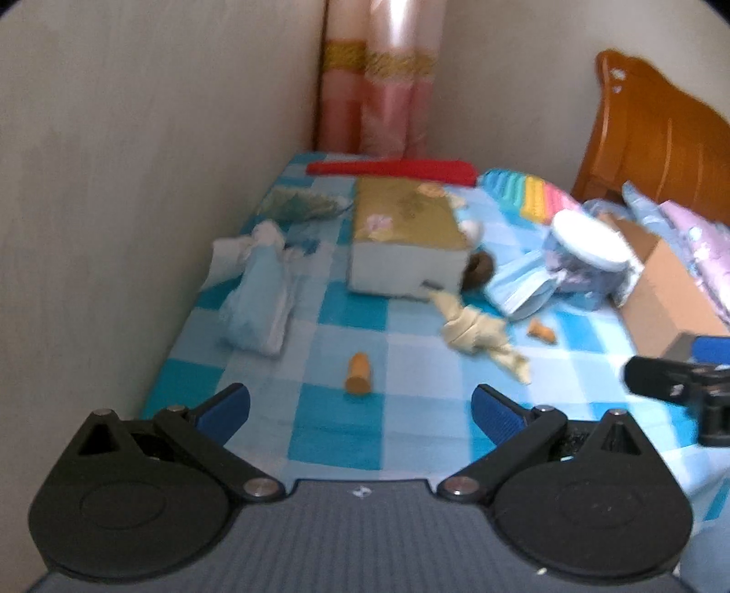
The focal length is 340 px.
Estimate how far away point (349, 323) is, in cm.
27.0
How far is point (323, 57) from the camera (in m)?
0.57
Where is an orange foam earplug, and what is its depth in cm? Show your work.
Position in the image: (358, 371)
Edge pixels: (357, 352), (357, 395)
Apparent size = 395 - 352 = 43 px
Real size ≈ 3.0 cm
Distance from the camera = focal length × real size / apparent size = 340 × 3.0 / 43 = 23.7 cm
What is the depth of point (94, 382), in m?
0.14
